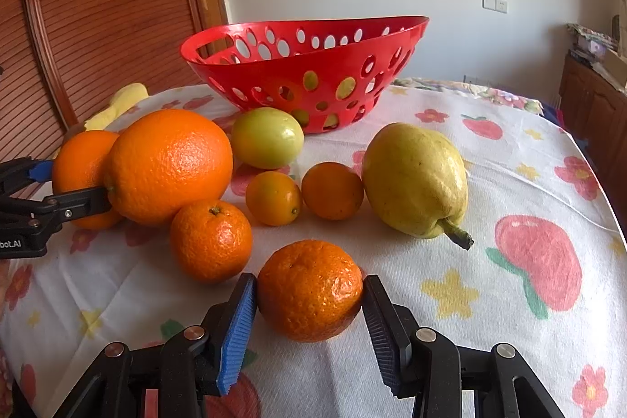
1. Where along the depth axis is the mandarin, counting from the camera?
About 0.100 metres from the camera.
2. what depth is the green-yellow round fruit at
I'd estimate 0.193 metres.
3. What is the depth value of the yellow pear?
Looks like 0.128 metres.
4. Is the mandarin's width under 0.03 metres?
no
5. Looking at this photo, what's the depth of the red perforated basket?
Close to 0.179 metres.
